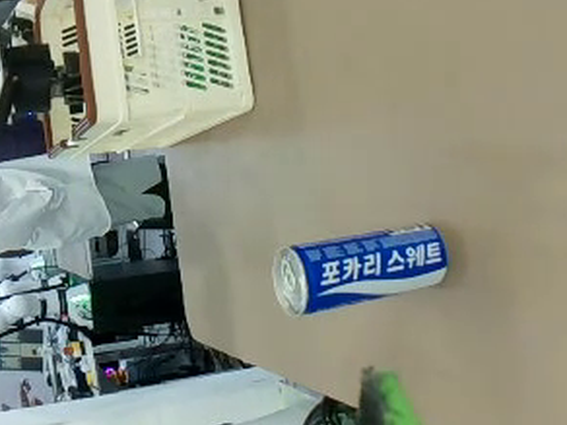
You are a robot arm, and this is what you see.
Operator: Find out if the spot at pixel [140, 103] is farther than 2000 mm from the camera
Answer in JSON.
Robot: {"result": false}
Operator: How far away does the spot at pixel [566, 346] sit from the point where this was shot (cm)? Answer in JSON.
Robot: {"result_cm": 44}
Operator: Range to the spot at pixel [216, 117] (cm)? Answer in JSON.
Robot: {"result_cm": 89}
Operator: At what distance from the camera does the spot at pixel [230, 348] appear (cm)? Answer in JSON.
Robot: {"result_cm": 101}
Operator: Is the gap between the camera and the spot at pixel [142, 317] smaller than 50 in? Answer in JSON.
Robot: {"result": false}
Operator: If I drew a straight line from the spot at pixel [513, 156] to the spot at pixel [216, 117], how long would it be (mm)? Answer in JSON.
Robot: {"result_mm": 491}
